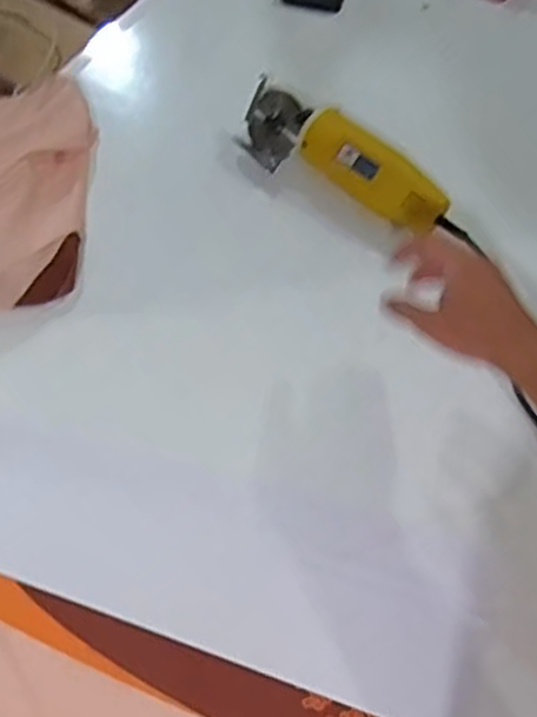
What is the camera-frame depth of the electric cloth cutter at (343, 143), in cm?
78.7
